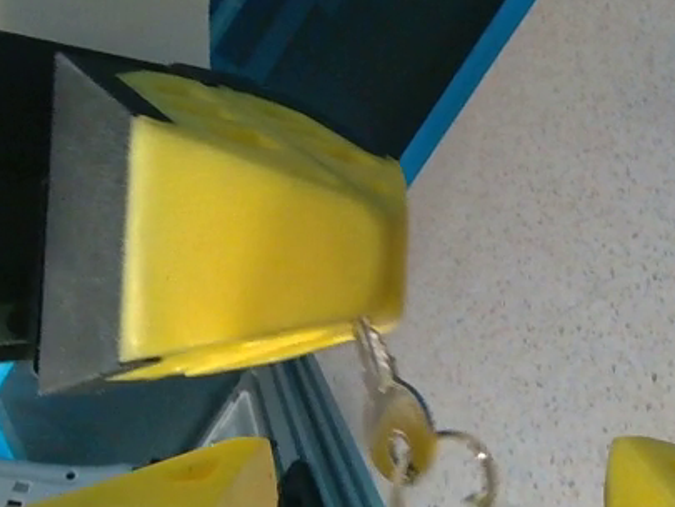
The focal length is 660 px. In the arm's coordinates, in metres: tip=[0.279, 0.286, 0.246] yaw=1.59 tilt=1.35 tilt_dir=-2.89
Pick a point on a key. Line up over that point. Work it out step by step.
Key: at (394, 424)
Going straight down, the gripper lands at: (438, 469)
Error right in the image ≈ 0.003 m
Error up in the image ≈ 0.002 m
Image right, in the arm's axes = (cos(yaw), sin(yaw)) = (cos(1.59), sin(1.59)) = (-0.019, 1.000)
Image up, in the arm's axes = (-sin(yaw), cos(yaw)) = (-1.000, -0.019)
Move = error right × image right + error up × image up = 0.003 × (-0.019, 1.000) + 0.002 × (-1.000, -0.019) = (-0.002, 0.003) m
New position = tip + move = (0.279, 0.286) + (-0.002, 0.003) = (0.277, 0.289) m
Length of the move = √((-0.002)² + 0.003²) = 0.004 m
Already lined up (within 0.02 m)? 0.004 < 0.02, so yes
